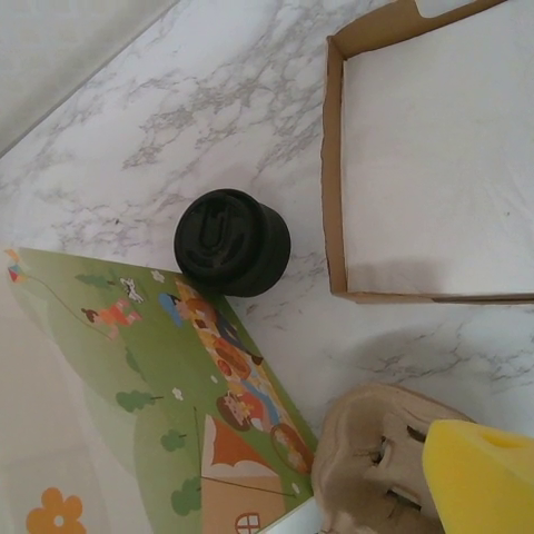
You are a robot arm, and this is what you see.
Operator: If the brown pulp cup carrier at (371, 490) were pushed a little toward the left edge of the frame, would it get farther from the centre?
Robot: no
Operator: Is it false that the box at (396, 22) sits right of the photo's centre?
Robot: no
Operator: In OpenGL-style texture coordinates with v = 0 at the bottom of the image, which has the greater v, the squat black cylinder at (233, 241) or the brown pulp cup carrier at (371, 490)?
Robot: the squat black cylinder
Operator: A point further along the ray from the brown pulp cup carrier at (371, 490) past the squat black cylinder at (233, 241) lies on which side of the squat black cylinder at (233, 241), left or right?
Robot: left
